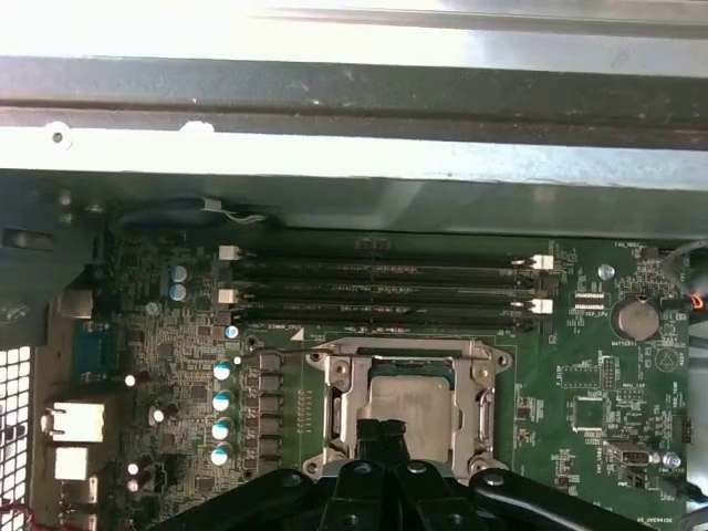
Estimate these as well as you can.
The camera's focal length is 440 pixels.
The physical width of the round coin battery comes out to 0.9 inches.
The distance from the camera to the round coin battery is 8.5 inches.
